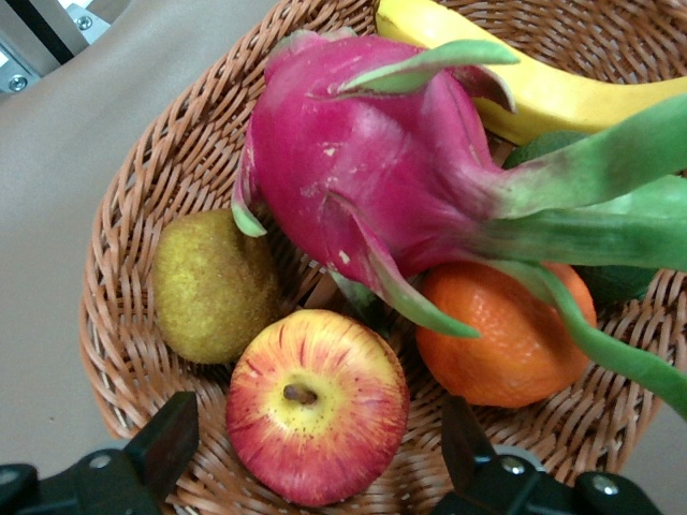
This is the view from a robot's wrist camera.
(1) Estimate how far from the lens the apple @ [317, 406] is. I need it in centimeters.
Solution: It's roughly 15.0 cm from the lens.
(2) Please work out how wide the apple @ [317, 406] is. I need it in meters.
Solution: Roughly 0.067 m.
